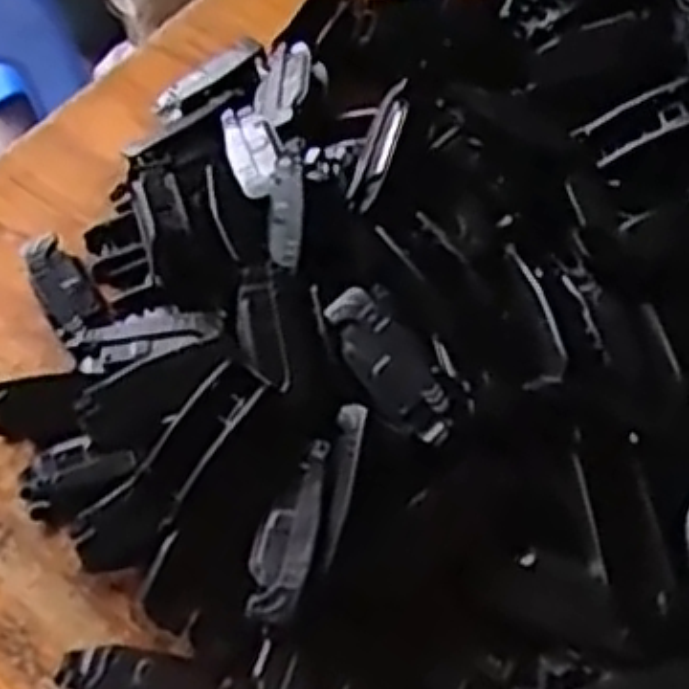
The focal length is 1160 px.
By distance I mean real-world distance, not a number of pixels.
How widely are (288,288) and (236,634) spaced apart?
0.316 feet

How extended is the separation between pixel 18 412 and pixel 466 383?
13.3cm

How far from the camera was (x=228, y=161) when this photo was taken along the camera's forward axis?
375 millimetres

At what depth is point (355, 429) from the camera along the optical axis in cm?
31.5

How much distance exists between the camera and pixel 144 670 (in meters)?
0.309

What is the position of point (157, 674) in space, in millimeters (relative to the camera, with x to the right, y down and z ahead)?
(-48, 84, 309)

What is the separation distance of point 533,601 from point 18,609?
14.0 cm

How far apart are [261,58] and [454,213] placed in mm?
113

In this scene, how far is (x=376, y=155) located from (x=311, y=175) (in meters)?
0.021

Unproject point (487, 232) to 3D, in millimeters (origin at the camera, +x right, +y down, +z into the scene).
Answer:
(42, -34, 351)

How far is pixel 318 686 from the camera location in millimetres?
306

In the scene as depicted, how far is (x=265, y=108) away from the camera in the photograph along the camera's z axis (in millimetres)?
391

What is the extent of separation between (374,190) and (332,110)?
0.187 feet

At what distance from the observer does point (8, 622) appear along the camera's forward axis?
0.328 metres

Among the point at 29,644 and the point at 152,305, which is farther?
the point at 152,305

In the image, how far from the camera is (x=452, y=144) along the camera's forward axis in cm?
37.4

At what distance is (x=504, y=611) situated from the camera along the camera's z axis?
0.308m

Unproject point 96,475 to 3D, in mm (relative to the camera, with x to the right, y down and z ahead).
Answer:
(-71, 37, 334)

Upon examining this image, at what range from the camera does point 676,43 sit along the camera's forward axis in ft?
1.265
